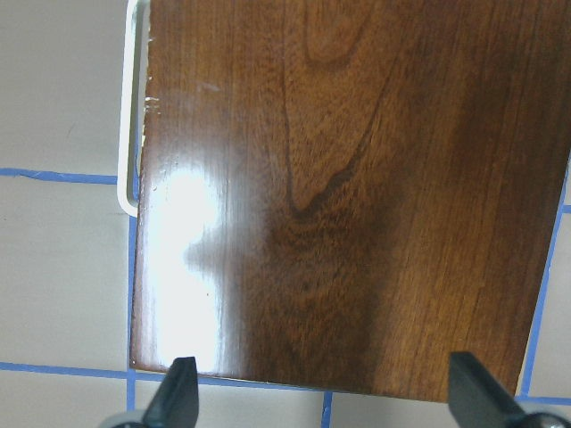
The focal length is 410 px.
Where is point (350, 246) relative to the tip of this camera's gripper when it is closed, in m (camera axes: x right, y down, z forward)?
(0.026, -0.038, 0.097)

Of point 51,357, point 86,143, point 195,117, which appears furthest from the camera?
point 51,357

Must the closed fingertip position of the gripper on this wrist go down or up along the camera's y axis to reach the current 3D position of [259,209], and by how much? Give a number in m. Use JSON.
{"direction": "up", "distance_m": 0.061}

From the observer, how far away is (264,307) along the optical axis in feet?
0.862

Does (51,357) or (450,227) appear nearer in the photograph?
(450,227)

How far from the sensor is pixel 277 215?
253mm

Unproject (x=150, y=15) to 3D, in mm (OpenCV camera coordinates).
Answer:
(-77, -113, 232)

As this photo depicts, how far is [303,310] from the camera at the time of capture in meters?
0.264

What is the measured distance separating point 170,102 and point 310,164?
0.089m

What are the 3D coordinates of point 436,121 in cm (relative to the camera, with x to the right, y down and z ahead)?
(8.8, -5.6, 24.5)

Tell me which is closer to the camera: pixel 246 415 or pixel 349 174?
pixel 349 174

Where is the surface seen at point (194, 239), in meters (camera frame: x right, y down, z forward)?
(-0.057, 0.015, 0.255)

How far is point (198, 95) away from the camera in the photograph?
0.240m

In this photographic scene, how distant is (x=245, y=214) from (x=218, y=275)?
0.043 meters

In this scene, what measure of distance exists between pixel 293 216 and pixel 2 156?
385 millimetres

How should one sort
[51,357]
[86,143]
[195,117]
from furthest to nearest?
[51,357] → [86,143] → [195,117]

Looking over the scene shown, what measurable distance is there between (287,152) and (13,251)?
39.6 centimetres

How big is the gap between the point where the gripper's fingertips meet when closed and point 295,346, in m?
0.111

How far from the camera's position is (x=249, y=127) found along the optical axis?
0.799ft

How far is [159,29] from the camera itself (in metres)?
0.233

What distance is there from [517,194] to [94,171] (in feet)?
1.355

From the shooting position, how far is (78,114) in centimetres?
45.0

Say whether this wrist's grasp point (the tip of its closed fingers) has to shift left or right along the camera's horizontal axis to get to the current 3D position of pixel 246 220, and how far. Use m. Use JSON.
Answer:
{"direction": "left", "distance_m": 0.038}

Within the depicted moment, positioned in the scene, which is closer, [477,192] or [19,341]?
[477,192]

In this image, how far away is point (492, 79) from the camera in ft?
0.790

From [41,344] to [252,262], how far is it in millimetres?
379

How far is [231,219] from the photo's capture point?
0.829ft
